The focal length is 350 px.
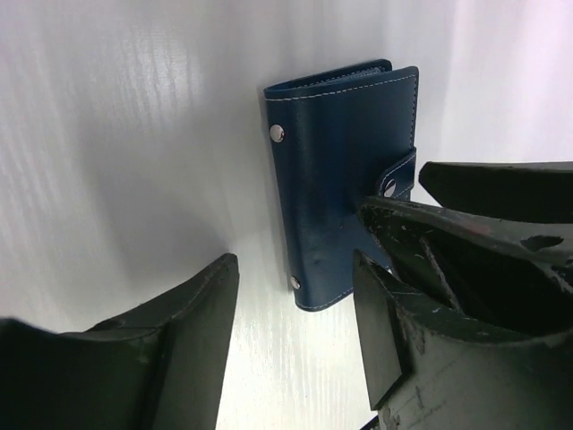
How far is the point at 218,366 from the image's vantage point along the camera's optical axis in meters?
0.111

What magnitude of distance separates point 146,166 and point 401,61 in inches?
5.28

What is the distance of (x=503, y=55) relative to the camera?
23.2 cm

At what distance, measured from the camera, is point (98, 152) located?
10.8 cm

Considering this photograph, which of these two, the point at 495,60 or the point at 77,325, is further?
the point at 495,60

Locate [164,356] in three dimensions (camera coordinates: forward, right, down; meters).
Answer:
(0.066, -0.024, 0.027)

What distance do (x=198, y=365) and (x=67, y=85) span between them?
8.5 centimetres

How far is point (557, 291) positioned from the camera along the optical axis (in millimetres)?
95

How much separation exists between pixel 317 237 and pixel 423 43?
0.118m

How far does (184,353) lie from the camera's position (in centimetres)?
7.8

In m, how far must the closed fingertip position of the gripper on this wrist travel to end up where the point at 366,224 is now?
0.037

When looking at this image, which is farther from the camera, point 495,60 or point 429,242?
point 495,60

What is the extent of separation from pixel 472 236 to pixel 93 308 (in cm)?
13.0

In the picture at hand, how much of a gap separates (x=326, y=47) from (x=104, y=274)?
0.123 metres

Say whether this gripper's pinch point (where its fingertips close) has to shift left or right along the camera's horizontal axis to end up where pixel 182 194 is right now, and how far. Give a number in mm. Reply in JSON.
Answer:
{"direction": "left", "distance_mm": 41}

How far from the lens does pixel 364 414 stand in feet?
0.926

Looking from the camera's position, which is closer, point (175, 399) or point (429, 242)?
point (175, 399)

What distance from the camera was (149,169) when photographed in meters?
0.119

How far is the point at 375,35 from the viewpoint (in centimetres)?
16.0

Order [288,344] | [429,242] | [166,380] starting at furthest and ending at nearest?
[288,344], [429,242], [166,380]

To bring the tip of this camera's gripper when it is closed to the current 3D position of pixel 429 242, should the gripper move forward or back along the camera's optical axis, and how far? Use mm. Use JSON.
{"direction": "back", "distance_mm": 19}

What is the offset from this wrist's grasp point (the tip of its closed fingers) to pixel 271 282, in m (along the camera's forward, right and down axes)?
(0.021, -0.010, 0.014)

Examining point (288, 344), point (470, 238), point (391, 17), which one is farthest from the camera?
point (288, 344)

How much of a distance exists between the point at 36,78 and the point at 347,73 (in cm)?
11.4

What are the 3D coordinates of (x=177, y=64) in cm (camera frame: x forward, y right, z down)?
(11.4, -3.7, -4.9)

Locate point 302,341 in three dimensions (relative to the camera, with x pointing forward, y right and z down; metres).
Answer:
(0.201, 0.006, 0.073)

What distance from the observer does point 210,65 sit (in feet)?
0.394
